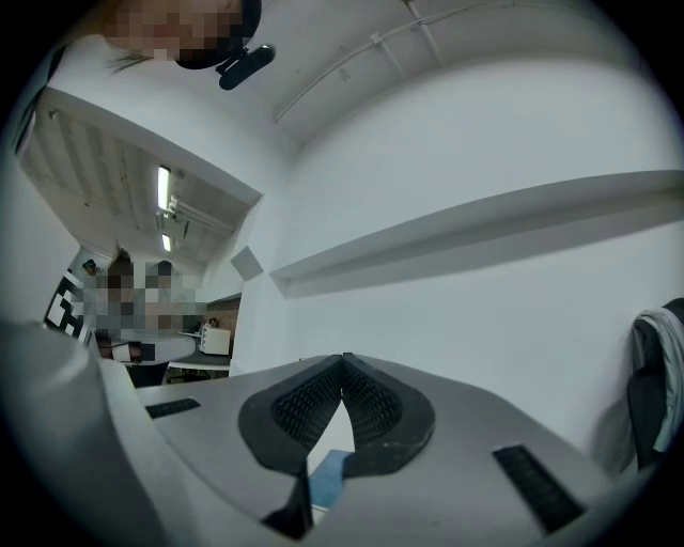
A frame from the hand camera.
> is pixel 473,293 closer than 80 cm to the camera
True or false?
true
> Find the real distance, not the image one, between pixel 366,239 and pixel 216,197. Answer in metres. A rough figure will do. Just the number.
3.25
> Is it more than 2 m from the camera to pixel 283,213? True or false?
false
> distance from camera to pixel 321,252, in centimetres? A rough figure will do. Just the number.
73
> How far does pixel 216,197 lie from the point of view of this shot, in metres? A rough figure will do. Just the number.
2.38
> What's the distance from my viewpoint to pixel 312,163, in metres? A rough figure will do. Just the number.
1.19
